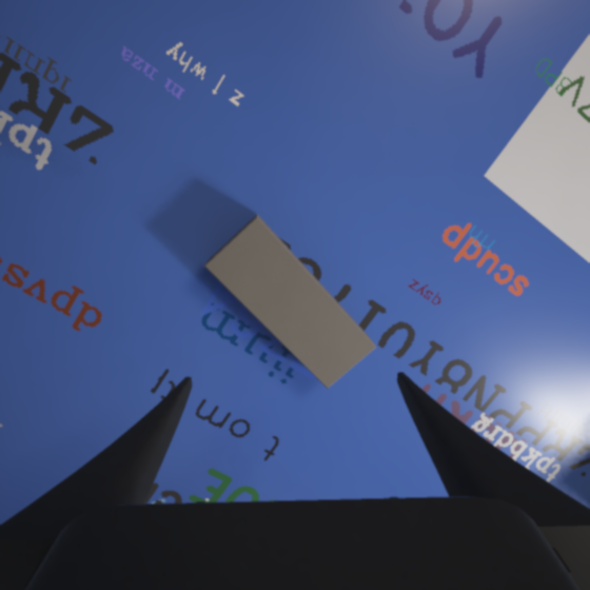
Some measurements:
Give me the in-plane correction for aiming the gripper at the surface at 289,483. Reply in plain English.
The move is 0.3 centimetres to the left and 12.1 centimetres down.

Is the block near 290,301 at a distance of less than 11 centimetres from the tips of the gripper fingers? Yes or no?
yes

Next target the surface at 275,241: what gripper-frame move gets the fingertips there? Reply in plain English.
Approximately 0.9 centimetres to the left, 4.1 centimetres up and 6.2 centimetres forward.

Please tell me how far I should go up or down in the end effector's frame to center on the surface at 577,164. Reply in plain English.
7.7 centimetres up.

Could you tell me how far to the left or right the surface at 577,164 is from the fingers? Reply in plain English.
16.0 centimetres to the right or so.

